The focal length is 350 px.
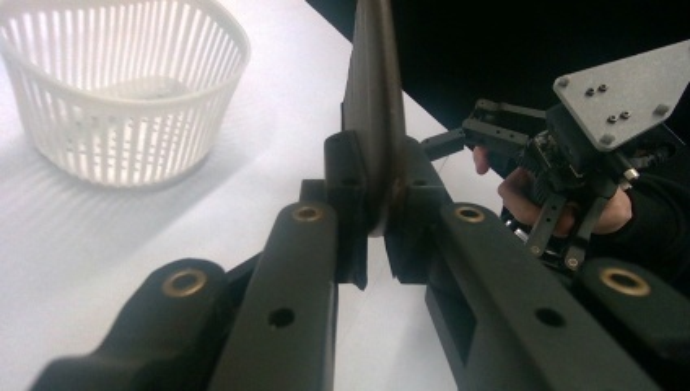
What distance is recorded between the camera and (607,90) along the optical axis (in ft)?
0.659

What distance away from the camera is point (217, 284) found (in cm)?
6.1

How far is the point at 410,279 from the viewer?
9.1 centimetres

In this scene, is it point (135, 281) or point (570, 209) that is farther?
point (570, 209)

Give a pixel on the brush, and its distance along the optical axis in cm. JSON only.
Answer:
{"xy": [375, 98], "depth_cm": 8.3}

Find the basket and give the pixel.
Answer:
(122,98)

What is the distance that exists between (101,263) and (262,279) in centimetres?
20.6

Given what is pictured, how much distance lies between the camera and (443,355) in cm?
30.6

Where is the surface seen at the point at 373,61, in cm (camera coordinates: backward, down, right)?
(-8.3, -3.1, 0.7)

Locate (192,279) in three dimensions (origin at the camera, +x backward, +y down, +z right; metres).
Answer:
(-0.062, 0.015, -0.027)

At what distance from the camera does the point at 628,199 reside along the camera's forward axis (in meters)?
0.290

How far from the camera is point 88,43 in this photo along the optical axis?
0.747 feet

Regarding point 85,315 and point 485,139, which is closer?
point 85,315

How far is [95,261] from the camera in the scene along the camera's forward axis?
0.699 ft

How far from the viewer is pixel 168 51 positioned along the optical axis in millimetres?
282

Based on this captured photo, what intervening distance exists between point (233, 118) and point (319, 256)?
0.298 meters

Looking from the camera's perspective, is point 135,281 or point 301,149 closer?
point 135,281

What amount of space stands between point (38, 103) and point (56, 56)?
5.6cm

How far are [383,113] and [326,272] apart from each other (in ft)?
0.131
